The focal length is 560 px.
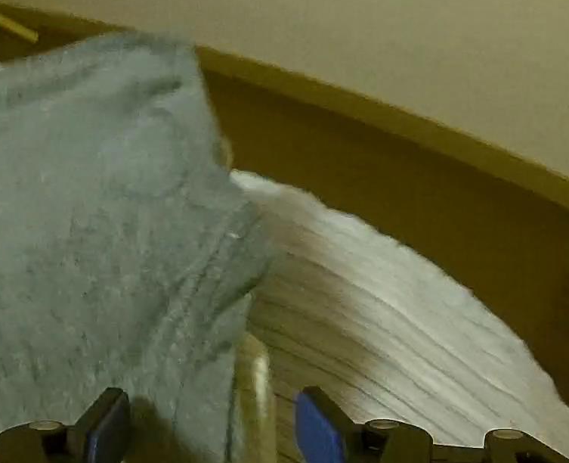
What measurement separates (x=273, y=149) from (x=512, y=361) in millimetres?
979

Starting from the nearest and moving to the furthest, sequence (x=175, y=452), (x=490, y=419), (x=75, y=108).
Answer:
(x=175, y=452)
(x=75, y=108)
(x=490, y=419)

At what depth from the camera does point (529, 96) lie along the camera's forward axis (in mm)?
1049

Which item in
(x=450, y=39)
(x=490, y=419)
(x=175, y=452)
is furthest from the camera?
(x=450, y=39)

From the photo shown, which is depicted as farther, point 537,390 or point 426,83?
point 426,83

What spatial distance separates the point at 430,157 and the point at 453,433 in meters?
1.032

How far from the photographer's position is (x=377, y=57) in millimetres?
1174

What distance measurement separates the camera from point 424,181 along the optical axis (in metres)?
1.235

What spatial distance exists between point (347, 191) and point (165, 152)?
103.7 centimetres

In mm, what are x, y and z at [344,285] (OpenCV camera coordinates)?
(41, 36, 374)

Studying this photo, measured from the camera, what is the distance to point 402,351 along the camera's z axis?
0.346 m

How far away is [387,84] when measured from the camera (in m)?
1.214

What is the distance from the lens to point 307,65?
1280mm

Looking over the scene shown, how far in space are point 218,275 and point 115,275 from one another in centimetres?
3.4

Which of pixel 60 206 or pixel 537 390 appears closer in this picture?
pixel 60 206

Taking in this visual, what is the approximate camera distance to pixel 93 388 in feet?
0.521

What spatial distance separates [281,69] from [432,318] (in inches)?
41.51

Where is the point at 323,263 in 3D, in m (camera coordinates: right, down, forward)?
(0.026, 0.022, 0.384)

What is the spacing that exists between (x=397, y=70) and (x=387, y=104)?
98 mm

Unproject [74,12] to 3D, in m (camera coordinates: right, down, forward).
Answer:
(-0.608, -0.665, 1.506)

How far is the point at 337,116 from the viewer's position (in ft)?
4.429

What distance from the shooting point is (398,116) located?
1.255 metres
